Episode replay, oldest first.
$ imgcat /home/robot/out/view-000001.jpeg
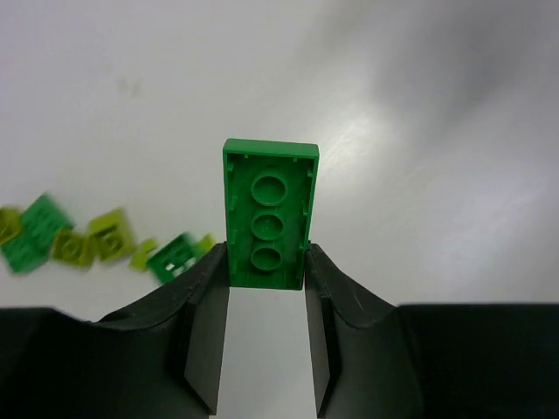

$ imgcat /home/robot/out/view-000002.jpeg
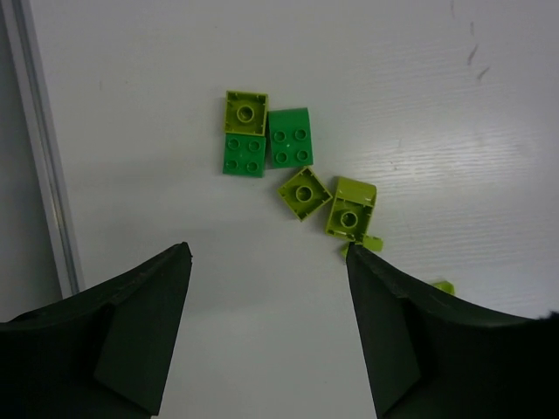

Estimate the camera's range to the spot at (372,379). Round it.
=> 11 centimeters
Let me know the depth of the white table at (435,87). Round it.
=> 28 centimeters
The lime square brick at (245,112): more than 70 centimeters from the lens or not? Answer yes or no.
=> no
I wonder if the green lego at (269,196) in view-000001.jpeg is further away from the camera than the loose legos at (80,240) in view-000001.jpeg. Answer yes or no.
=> no
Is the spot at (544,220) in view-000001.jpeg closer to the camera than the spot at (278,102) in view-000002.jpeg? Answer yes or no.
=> no
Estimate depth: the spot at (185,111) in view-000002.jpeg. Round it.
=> 28 centimeters
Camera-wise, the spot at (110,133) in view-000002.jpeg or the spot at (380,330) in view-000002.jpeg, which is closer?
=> the spot at (380,330) in view-000002.jpeg
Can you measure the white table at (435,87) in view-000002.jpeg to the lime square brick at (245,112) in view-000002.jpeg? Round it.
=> 16 centimeters
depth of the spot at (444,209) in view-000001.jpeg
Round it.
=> 34 centimeters
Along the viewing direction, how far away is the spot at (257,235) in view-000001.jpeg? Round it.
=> 13 centimeters
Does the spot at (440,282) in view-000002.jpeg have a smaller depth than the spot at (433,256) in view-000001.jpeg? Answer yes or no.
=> yes
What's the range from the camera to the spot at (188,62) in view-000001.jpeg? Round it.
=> 36 centimeters
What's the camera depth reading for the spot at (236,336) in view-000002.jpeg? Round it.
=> 30 centimeters
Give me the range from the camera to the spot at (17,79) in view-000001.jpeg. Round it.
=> 36 centimeters
